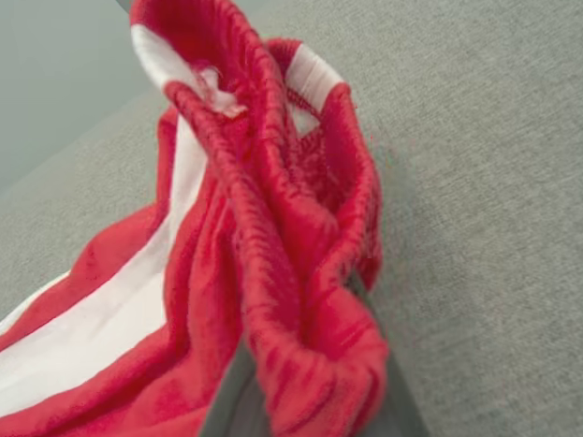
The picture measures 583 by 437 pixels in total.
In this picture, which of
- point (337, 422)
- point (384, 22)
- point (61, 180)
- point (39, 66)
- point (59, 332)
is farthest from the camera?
point (39, 66)

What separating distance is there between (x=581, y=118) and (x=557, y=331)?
2.72 inches

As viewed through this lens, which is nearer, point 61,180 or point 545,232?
point 545,232

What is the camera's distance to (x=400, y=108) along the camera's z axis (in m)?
0.184

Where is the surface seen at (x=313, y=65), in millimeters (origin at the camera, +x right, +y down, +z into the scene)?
(6, -41, 124)

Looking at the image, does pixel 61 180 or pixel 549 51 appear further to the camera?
pixel 61 180

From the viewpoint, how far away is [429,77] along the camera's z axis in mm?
185

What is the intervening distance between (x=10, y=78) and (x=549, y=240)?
2.362ft

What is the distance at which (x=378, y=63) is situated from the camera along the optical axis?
0.207m

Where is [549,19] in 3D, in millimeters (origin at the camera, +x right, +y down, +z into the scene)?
(96, -74, 171)

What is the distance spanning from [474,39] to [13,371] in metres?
0.236

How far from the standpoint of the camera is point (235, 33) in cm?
11.6

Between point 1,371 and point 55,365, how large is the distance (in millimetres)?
37

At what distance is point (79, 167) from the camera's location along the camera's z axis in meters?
0.322

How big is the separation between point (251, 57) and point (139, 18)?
0.093ft

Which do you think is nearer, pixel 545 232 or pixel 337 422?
pixel 337 422

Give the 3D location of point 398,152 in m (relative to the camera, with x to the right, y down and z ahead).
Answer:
(0.040, -0.025, 0.171)

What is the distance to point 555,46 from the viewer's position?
0.162 metres

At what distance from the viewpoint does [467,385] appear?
4.64 inches

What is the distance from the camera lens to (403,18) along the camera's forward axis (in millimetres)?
218

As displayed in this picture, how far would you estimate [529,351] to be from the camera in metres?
0.115

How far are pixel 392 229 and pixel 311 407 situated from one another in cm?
9.8

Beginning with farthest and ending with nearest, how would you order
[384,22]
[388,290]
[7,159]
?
1. [7,159]
2. [384,22]
3. [388,290]
